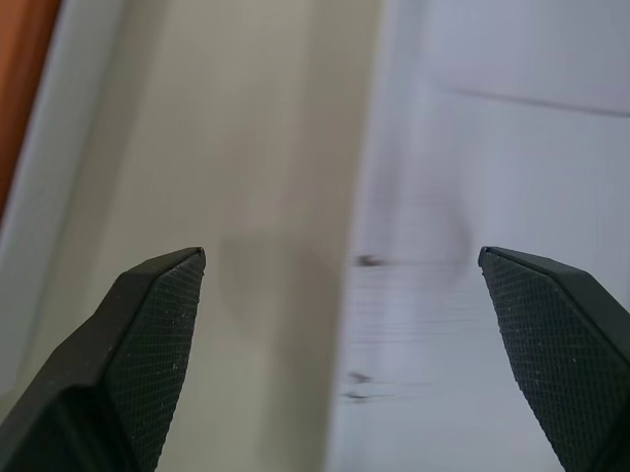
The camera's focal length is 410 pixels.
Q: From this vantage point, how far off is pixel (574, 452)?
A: 68 mm.
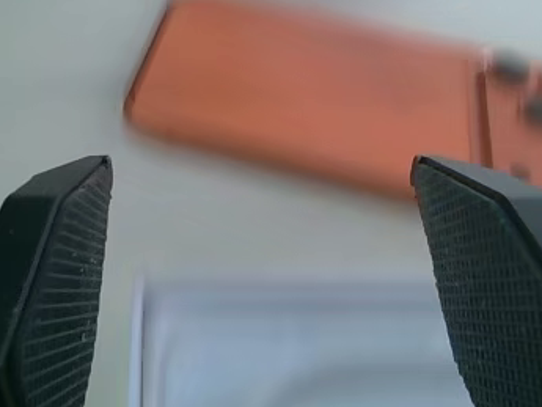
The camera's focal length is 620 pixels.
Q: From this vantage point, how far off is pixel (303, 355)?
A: 167 mm.
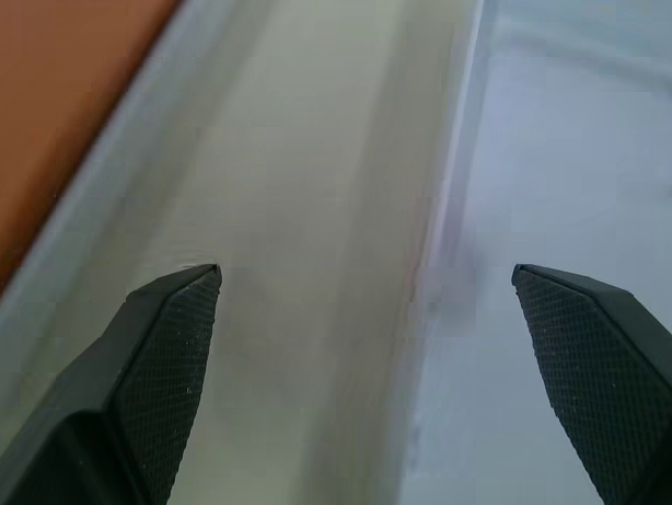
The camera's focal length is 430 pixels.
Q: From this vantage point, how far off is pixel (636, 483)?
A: 63 mm.
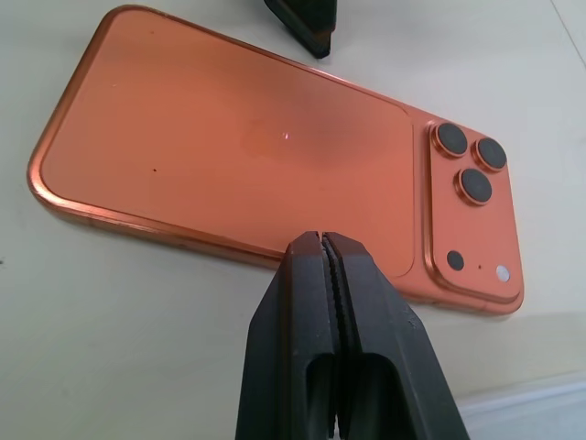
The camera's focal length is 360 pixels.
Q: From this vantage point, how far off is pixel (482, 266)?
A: 128 mm.
